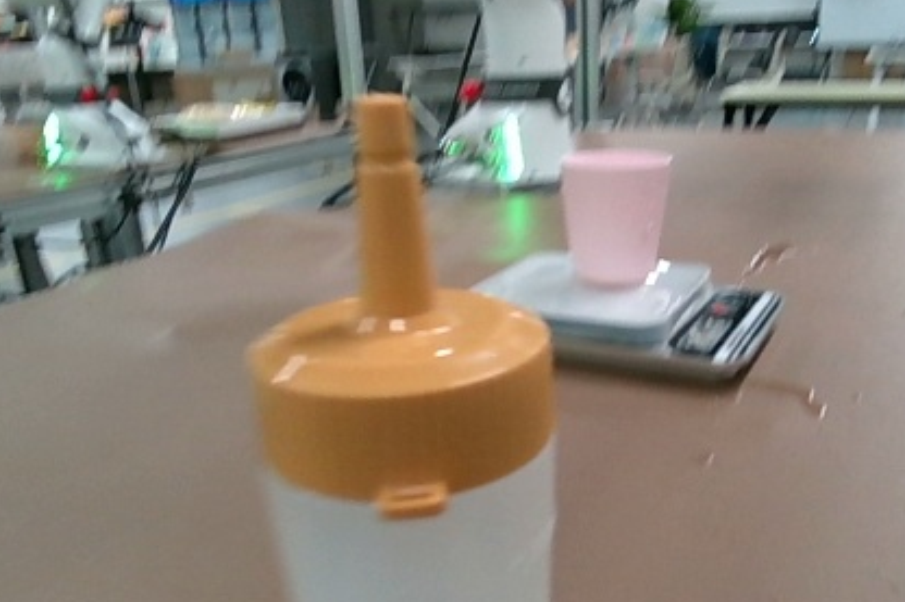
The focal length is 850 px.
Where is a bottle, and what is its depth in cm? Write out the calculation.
Pixel: (423, 557)
Edges: (264, 493), (552, 469)
Apparent size = sqrt((552 - 264)**2 + (493 - 469)**2) = 289 px
Actual size ~ 4.7 cm
Distance from the camera = focal length * actual size / apparent size = 850 * 4.7 / 289 = 13.8 cm
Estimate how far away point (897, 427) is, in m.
0.446
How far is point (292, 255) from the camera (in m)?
0.861
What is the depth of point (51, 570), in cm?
35.5
